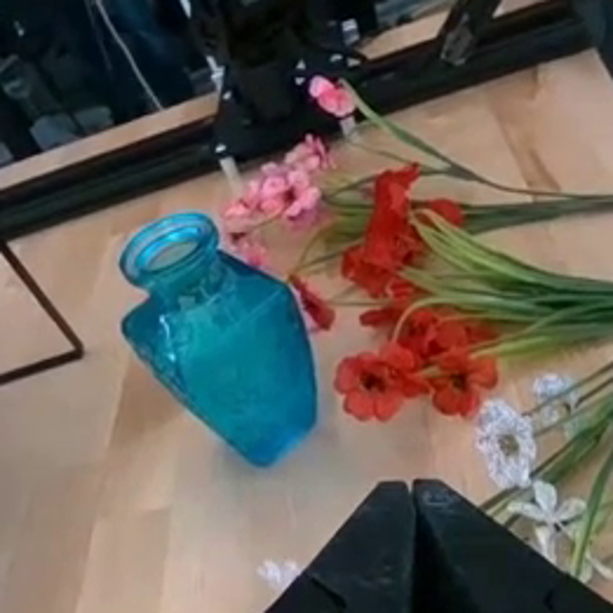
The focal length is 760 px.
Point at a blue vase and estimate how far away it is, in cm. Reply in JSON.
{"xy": [217, 337], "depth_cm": 34.6}
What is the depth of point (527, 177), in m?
0.516
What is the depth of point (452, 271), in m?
0.431
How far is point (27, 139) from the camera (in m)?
2.174
